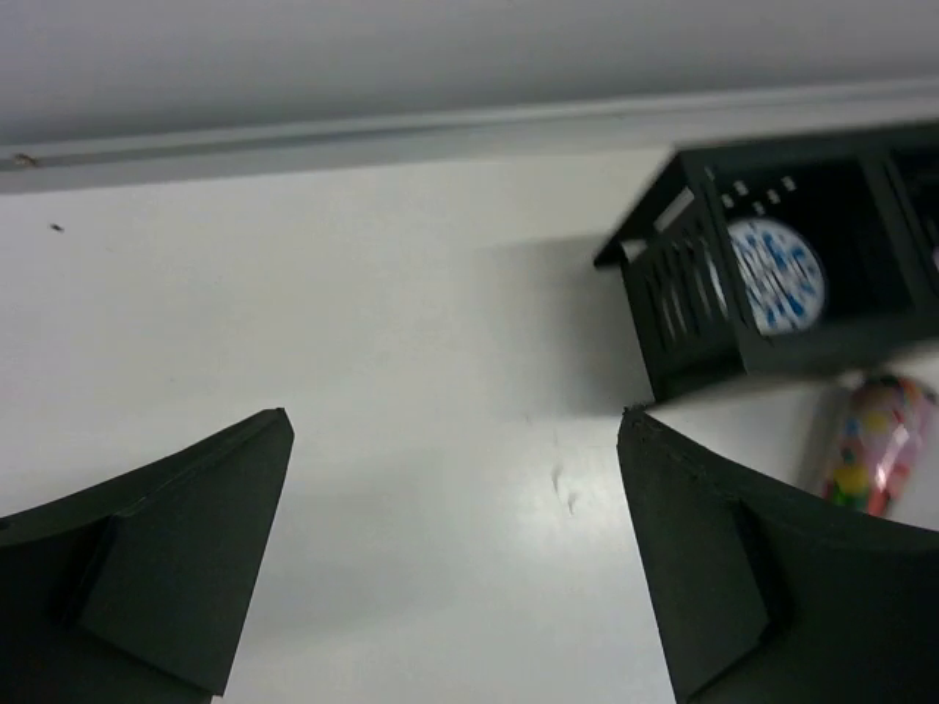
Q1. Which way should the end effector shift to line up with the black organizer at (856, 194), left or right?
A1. right

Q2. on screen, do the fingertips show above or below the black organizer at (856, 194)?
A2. below

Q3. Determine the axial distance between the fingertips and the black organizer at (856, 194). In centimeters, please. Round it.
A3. 15 cm

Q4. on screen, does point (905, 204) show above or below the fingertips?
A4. above

